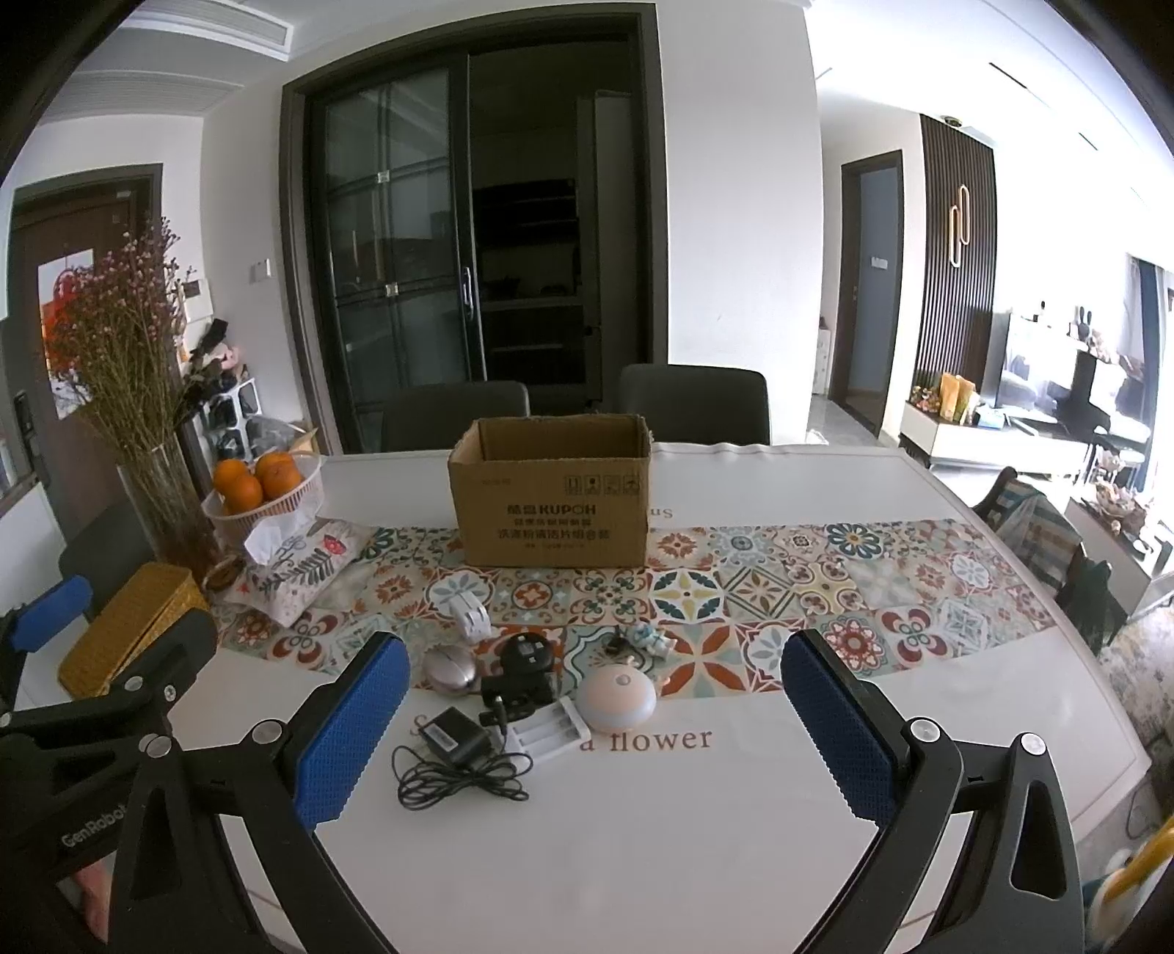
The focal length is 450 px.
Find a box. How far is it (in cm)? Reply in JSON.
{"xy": [550, 499], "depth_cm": 52.2}
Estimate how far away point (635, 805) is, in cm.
30.7
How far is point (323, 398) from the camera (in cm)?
178.0
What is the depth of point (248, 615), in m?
0.49
